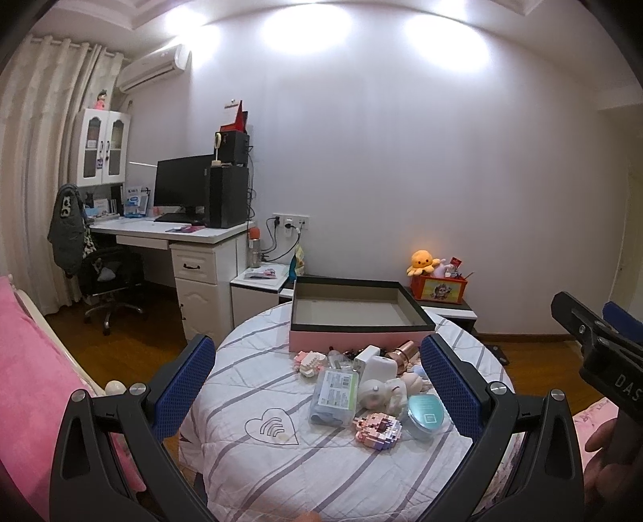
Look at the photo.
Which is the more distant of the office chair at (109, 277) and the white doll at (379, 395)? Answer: the office chair
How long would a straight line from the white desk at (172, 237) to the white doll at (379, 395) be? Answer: 1287 millimeters
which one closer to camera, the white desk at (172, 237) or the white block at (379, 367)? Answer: the white block
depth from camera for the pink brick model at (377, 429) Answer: 252 millimeters
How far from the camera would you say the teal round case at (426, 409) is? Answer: 265 millimeters
